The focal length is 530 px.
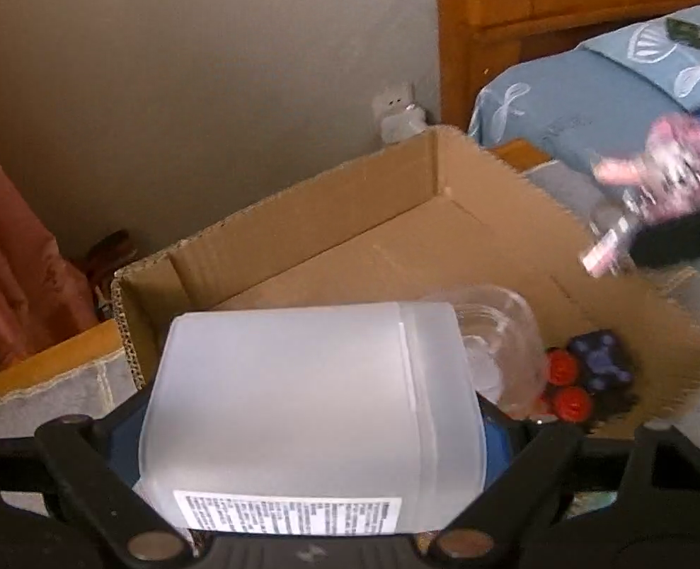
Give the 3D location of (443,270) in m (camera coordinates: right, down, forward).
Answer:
(0.063, -0.009, 0.353)

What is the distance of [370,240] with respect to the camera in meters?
0.383

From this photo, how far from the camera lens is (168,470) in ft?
0.351

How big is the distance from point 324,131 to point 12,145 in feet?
1.784

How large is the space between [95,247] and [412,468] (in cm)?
88.3

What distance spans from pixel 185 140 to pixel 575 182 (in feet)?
2.075

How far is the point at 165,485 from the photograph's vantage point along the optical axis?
0.107 m

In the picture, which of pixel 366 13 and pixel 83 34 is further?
pixel 366 13

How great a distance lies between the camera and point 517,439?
10.4cm

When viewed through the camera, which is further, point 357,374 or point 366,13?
point 366,13

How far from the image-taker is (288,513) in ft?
0.352

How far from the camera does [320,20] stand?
780 mm

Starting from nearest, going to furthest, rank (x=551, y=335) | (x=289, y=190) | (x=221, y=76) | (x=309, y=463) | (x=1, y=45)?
(x=309, y=463) → (x=551, y=335) → (x=289, y=190) → (x=1, y=45) → (x=221, y=76)

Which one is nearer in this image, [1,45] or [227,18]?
[1,45]

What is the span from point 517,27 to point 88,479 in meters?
0.805

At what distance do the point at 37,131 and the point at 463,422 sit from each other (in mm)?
806

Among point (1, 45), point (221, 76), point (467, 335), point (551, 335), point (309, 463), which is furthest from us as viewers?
point (221, 76)

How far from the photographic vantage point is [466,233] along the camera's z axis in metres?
0.374

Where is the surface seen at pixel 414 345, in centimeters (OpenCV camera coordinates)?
(1.6, 1.5, 12.8)

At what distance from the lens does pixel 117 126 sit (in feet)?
2.446

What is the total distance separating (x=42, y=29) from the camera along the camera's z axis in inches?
23.20

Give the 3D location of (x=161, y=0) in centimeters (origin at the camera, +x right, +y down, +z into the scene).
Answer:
(-26.7, -41.1, 64.8)

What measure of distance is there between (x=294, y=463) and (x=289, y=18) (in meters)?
0.797
